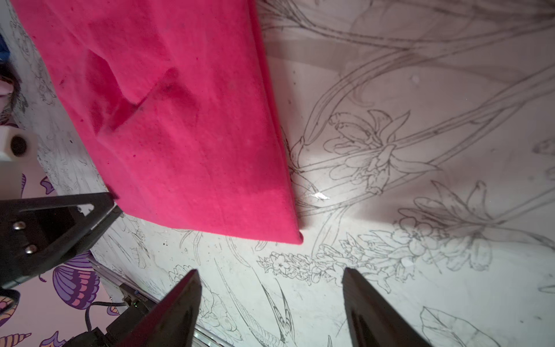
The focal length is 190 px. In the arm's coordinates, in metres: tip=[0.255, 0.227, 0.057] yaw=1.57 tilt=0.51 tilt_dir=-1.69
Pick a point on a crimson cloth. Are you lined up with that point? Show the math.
Crimson cloth: at (159, 69)
Spot straight below the gripper: (309, 222)
Error right in the picture: about -0.093 m
Error up in the picture: about 0.090 m
Picture right, in the arm's axes = (cos(yaw), sin(yaw)) = (cos(1.57), sin(1.57)) = (0.001, 1.000)
Picture up, in the arm's axes = (-sin(yaw), cos(yaw)) = (-1.000, 0.001)
Move = error right * picture right + error up * picture up = -0.093 * (0.001, 1.000) + 0.090 * (-1.000, 0.001) = (-0.090, -0.093) m
Goal = tip + move = (0.255, 0.227) + (-0.090, -0.093) = (0.165, 0.134) m
Distance to move = sqrt((-0.090)^2 + (-0.093)^2) = 0.129 m
Lined up (within 0.02 m)? 0.129 >= 0.02, so no
